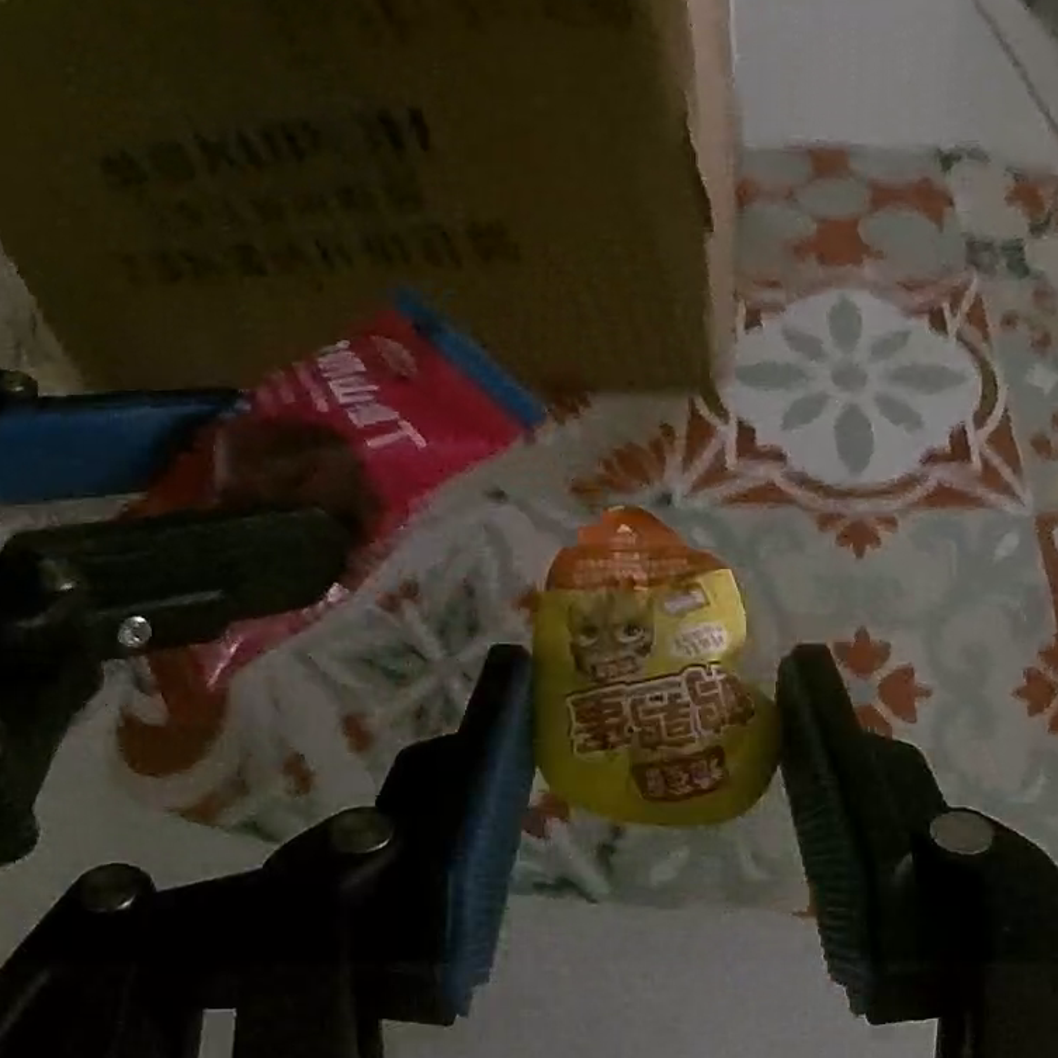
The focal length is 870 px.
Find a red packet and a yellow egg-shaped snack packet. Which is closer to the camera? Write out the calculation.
Red packet: at (408, 410), depth ≈ 13.3 cm
Yellow egg-shaped snack packet: at (656, 706), depth ≈ 10.5 cm
Comparison: 10.5 < 13.3
Closer to the camera: yellow egg-shaped snack packet
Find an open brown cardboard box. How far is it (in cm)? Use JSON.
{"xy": [366, 129], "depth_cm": 18.2}
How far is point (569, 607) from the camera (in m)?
0.114
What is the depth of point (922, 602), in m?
0.187
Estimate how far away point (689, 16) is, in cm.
16.1
